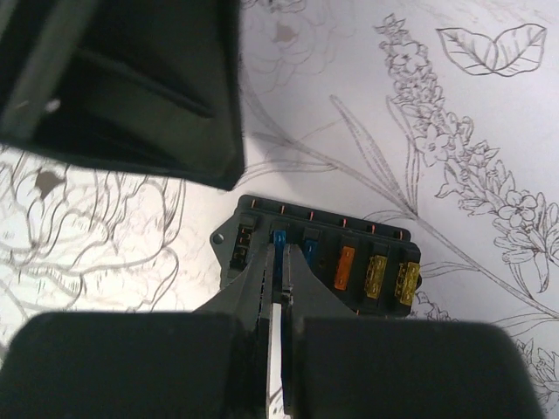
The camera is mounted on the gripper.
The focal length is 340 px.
the depth at the point at (435, 112), in centimetres? No need to be exact. Digits only. 20
Give me the depth of the point at (66, 85). I need it in centimetres. No need to be exact. Digits only. 8
How far is the point at (249, 145) from me, looking through this camera, in centimetres? No need to be exact. Digits only. 19
ok so the point at (84, 218) and the point at (85, 22), which one is further away from the camera in this shot point at (84, 218)
What's the z-distance of the point at (354, 165) from the camera, in centimetres? No need to be exact. Digits only. 19
What's the distance from my viewpoint to the point at (44, 328), in centimetres? No need to be exact. Digits only. 3
